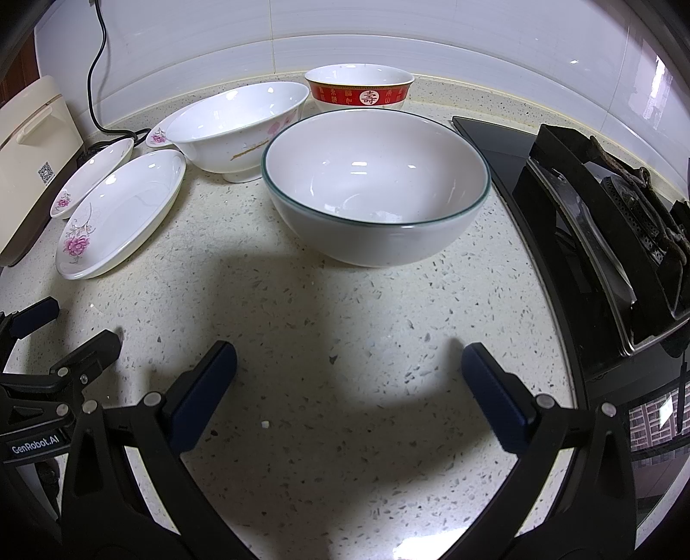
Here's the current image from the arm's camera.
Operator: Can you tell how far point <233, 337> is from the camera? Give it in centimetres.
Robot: It's roughly 12.3 cm from the lens.
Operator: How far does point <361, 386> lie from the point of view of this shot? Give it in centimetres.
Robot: Point <361, 386> sits about 11.2 cm away.
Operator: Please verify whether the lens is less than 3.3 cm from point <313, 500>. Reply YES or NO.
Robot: NO
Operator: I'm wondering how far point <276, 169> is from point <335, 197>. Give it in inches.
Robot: Somewhere around 1.9 in.
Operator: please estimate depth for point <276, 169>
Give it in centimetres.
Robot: Approximately 12.0 cm.
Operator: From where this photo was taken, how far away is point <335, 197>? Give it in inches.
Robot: The camera is 6.4 in from point <335, 197>.
